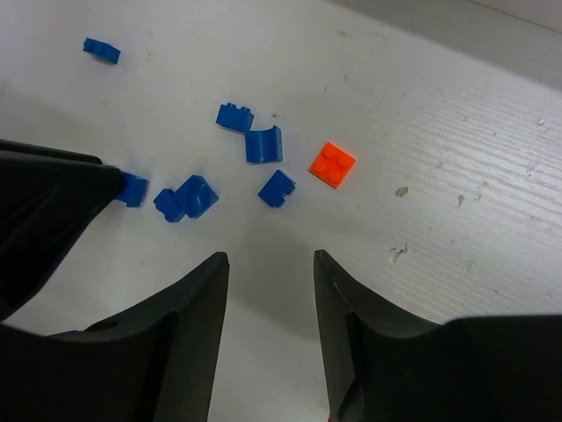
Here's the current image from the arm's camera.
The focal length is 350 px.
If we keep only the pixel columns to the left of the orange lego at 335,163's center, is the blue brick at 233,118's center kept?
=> yes
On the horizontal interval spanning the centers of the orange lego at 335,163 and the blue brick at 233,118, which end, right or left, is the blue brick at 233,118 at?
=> left
